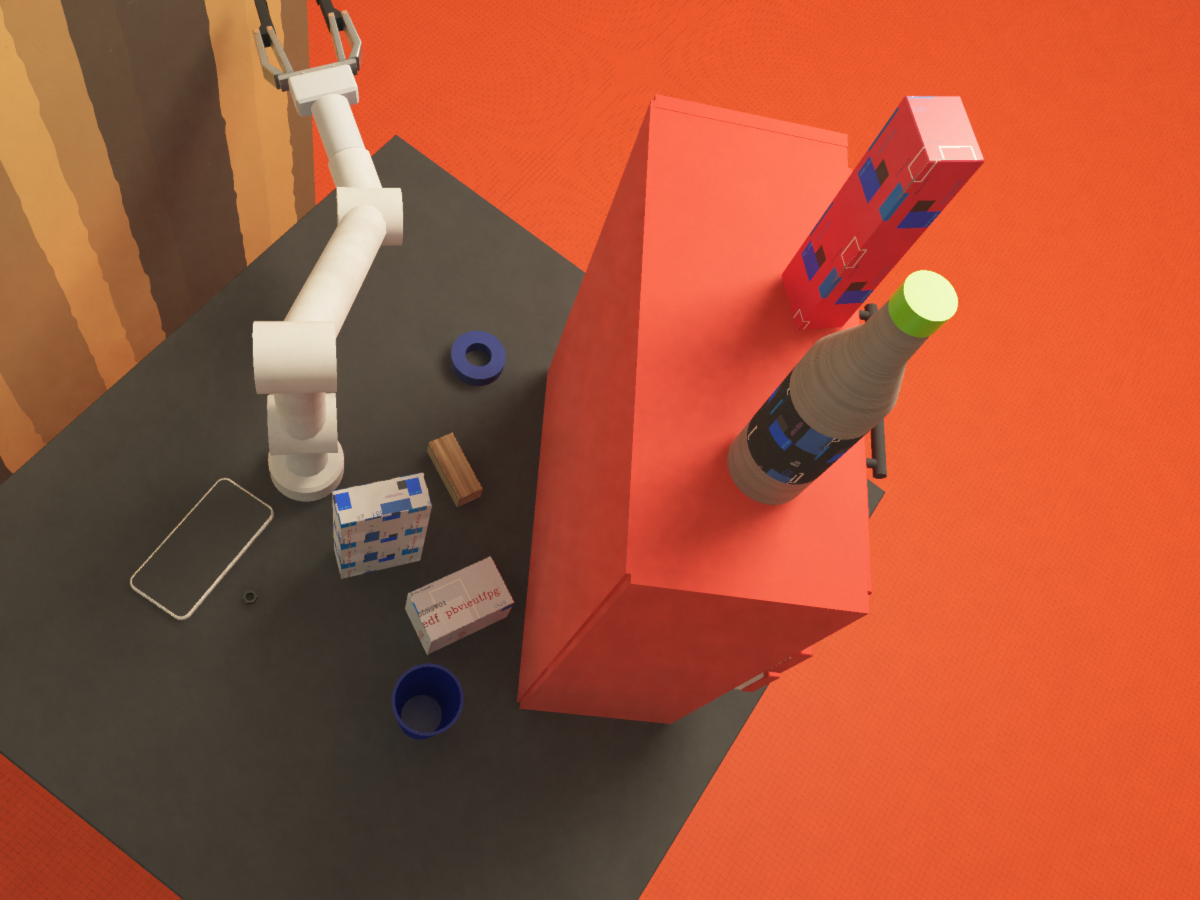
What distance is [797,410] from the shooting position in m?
0.627

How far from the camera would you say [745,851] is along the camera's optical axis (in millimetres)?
2039

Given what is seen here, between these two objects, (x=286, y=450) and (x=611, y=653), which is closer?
(x=611, y=653)

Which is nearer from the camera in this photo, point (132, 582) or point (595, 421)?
point (595, 421)

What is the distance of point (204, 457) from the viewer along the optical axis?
3.782ft

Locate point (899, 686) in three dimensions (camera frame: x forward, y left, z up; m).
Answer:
(2.246, -0.643, -0.508)

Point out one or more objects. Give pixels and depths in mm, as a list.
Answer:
- bottle (837,393): 596 mm

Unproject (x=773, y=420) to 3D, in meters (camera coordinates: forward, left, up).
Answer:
(0.657, -0.109, 0.019)

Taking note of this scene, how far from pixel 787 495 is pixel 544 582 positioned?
0.396 metres

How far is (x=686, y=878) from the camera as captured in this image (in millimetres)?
1996

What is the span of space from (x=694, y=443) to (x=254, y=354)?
0.377 metres

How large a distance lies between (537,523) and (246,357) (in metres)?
0.390

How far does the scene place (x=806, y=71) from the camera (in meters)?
2.906

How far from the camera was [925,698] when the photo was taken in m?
2.248

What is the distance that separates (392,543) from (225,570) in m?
0.187

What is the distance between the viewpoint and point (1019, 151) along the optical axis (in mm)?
2966

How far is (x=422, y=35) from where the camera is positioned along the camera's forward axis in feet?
8.720

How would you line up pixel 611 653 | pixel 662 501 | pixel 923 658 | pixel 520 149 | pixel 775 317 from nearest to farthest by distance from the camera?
pixel 662 501 < pixel 775 317 < pixel 611 653 < pixel 923 658 < pixel 520 149
